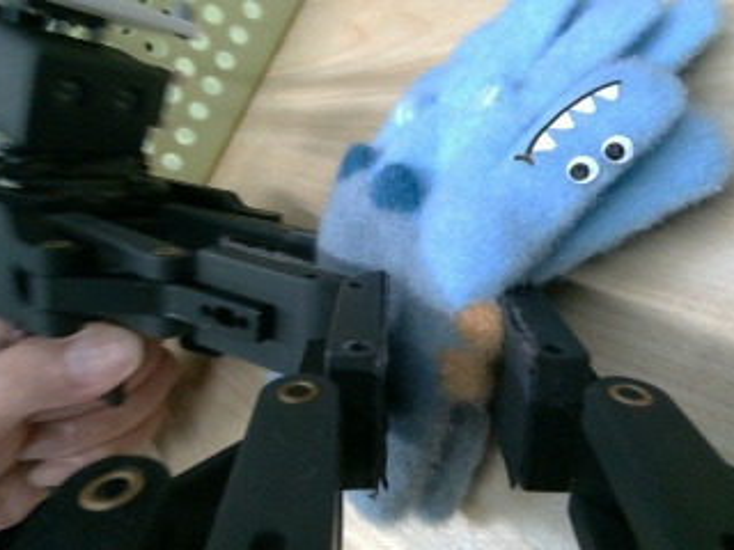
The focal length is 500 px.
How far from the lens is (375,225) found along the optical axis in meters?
0.122

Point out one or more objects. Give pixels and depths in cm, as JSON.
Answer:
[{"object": "glove", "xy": [542, 150], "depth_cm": 8.2}]

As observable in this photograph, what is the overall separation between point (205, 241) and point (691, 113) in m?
0.138

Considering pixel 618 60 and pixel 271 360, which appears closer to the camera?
pixel 618 60

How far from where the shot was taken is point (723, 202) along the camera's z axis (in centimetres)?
9.5

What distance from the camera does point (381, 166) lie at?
0.123 meters

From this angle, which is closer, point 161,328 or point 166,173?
point 161,328

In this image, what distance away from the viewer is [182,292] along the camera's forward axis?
0.119 meters

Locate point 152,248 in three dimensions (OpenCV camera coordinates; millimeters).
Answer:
(-51, -6, 121)

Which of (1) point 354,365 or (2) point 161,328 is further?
(2) point 161,328

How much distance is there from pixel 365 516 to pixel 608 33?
11.5cm

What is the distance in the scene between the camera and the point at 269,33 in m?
0.270

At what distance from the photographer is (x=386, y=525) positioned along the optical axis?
0.383ft

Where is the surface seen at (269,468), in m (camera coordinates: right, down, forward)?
(-0.010, 0.021, 0.053)

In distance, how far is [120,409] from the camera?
6.71 inches

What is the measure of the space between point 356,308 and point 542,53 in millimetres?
67

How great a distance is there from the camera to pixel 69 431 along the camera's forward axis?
0.539 feet

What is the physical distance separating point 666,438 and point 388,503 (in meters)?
0.073
